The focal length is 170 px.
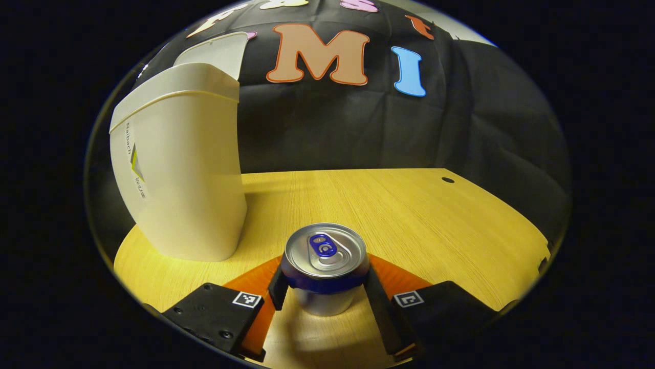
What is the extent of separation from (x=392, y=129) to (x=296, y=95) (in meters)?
0.361

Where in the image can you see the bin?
[179, 174]

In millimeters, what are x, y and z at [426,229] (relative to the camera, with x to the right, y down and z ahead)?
(188, 93, 259)

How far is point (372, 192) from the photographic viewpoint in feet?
1.323

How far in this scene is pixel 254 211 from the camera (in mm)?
305

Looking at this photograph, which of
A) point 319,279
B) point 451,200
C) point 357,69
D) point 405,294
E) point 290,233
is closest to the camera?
point 405,294

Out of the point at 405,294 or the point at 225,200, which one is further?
the point at 225,200

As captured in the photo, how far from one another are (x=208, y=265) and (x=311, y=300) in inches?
7.04

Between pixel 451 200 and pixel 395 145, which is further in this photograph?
pixel 395 145

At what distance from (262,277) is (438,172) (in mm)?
727

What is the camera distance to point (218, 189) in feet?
0.562

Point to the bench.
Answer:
(409, 215)

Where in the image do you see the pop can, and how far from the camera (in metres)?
(324,266), 0.093 metres

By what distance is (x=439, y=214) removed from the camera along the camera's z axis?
29.9 cm

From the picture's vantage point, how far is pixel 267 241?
9.13 inches

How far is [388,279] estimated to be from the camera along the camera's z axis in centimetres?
9.0

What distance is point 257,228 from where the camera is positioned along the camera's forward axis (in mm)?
259

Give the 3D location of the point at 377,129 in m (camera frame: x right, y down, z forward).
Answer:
(0.178, -0.228, 0.521)

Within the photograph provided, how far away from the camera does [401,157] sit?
0.588 m

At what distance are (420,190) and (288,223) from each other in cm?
37.4
